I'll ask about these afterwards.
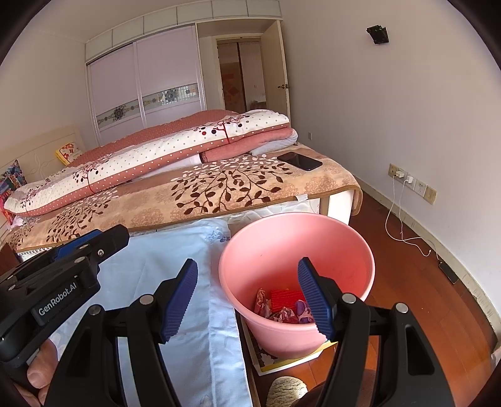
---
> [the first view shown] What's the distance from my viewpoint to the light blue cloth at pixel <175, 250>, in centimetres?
33.9
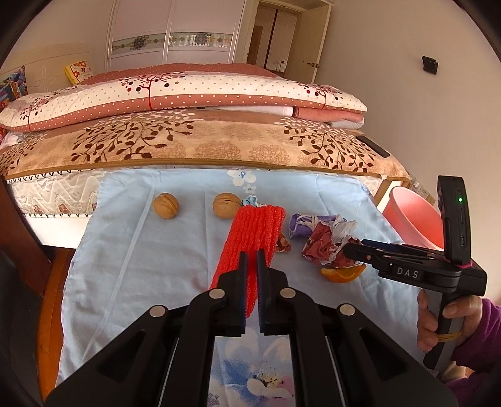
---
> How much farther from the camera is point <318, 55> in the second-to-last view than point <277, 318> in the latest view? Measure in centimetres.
129.6
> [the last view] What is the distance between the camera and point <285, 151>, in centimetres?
46.2
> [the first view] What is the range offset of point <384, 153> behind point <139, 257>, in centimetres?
73.1
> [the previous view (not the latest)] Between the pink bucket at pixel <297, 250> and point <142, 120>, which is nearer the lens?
pink bucket at pixel <297, 250>
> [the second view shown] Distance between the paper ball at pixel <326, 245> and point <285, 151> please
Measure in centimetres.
29.9
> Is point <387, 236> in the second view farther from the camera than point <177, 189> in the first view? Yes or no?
No
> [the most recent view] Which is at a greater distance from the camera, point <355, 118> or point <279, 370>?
point <355, 118>
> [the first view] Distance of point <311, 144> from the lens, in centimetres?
211.9
